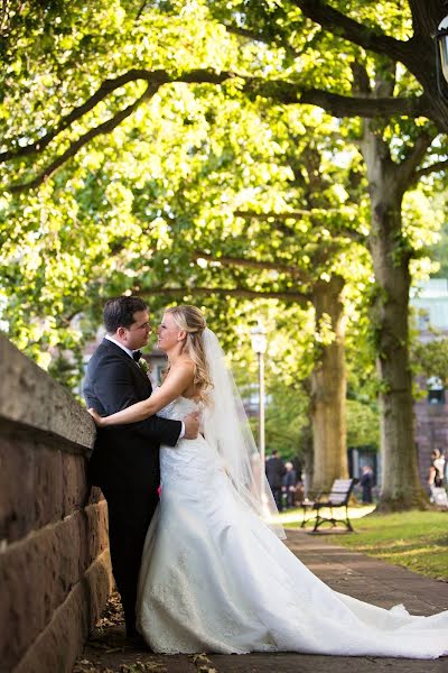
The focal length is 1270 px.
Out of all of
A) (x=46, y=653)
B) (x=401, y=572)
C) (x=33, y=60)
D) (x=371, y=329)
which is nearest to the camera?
(x=46, y=653)

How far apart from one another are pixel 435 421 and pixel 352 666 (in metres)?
70.3

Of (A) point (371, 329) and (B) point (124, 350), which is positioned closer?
(B) point (124, 350)

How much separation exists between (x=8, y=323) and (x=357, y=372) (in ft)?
85.1

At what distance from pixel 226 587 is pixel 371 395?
1749 centimetres

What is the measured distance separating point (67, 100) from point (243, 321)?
13.3 m

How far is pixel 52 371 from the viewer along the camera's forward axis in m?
49.8

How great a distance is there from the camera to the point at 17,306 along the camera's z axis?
26.2m

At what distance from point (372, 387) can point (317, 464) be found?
7.73 m

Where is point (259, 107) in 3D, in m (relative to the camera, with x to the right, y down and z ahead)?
(0.64, -4.14, 22.97)

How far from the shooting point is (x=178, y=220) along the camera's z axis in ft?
92.3

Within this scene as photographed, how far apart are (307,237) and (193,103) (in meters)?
7.86

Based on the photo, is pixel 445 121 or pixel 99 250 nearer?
pixel 445 121

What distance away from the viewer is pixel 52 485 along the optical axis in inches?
220

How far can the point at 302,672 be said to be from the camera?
635 cm

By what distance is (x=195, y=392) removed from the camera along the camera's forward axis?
319 inches

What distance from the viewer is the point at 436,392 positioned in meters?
76.2

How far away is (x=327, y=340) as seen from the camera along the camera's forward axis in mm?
30859

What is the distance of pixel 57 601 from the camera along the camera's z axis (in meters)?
5.70

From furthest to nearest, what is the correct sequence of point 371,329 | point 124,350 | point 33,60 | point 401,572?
1. point 371,329
2. point 33,60
3. point 401,572
4. point 124,350

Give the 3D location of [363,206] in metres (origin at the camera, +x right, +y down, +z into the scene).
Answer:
(3.21, -2.98, 29.31)

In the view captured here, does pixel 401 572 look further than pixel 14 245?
No

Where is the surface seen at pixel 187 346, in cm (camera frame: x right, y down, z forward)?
(-23, 6, 807)
